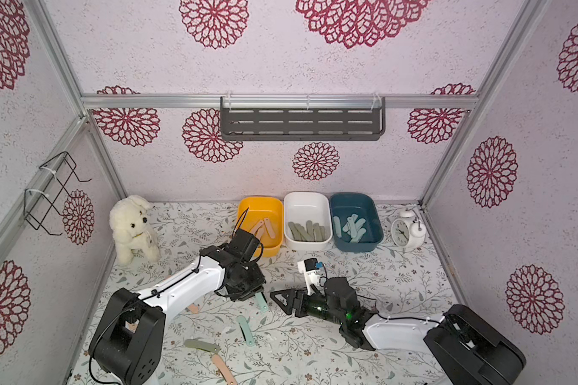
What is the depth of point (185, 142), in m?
1.074
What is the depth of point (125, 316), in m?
0.515
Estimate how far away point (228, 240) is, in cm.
112.6
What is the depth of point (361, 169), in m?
1.173
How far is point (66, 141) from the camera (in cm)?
88.4
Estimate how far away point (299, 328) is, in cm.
91.8
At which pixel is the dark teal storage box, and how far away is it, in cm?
(343, 205), 119.0 cm
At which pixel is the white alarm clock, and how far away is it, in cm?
(408, 232), 101.7 cm
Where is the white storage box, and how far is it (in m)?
(305, 218), 1.171 m
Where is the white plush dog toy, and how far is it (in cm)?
(133, 236), 96.5 cm
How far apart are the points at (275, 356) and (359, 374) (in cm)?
22.8
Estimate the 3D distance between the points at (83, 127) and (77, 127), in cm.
1.5
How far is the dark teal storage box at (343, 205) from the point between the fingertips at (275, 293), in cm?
50.6
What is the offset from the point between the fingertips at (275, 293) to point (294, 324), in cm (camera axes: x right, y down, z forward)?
6.0, 10.7, 7.1
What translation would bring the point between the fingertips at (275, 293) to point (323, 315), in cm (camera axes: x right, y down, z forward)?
11.2, 3.6, -9.5
